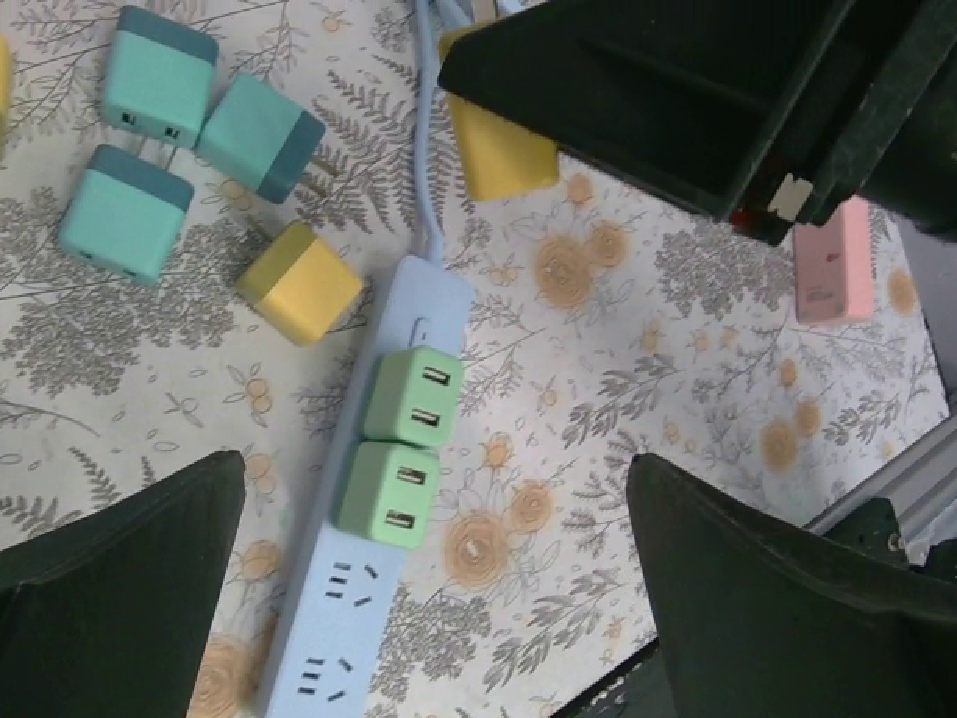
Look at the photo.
Which half of the photo would a careless crop have to discard to lose the yellow plug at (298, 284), right or left? Answer in JSON. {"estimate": "left"}
If a hook dragged the yellow plug horizontally until it lined up with the picture's centre, would it move left or right? Answer in JSON. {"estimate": "right"}
